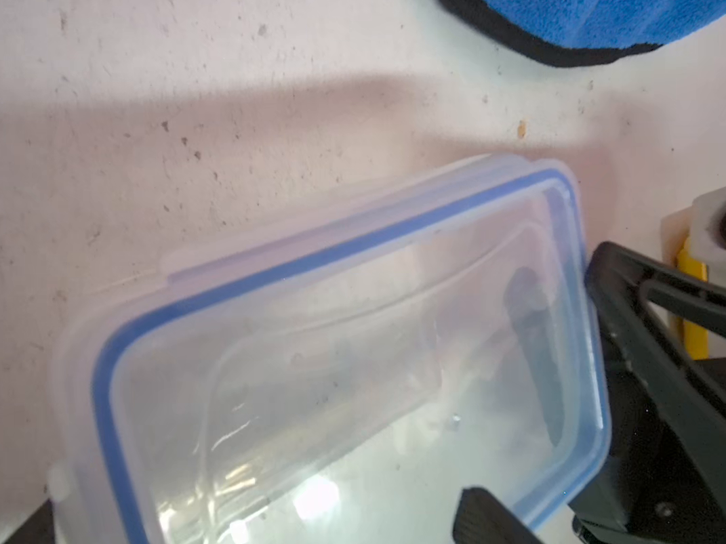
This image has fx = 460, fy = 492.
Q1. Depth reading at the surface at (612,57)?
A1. approx. 253 mm

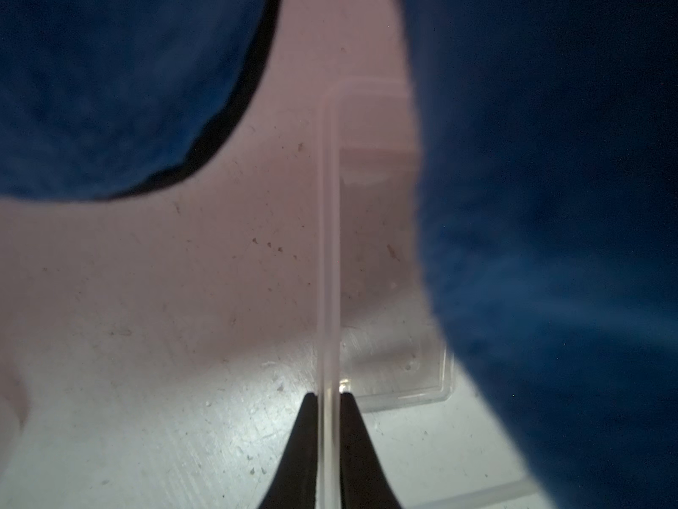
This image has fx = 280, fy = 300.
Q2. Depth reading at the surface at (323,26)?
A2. approx. 123 mm

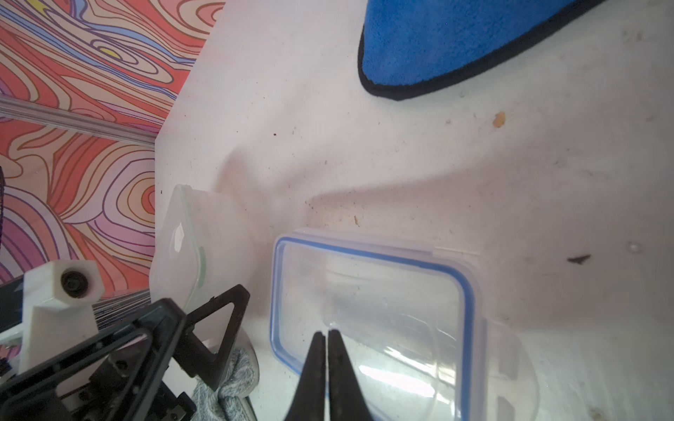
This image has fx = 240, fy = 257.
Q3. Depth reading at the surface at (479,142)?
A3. approx. 140 mm

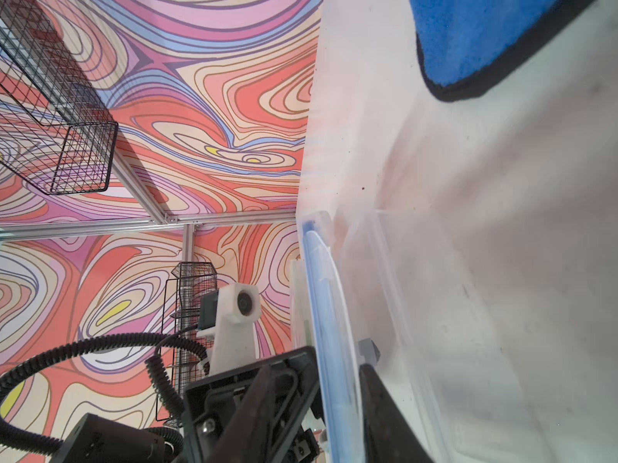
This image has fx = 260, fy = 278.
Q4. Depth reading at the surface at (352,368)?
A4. approx. 109 mm

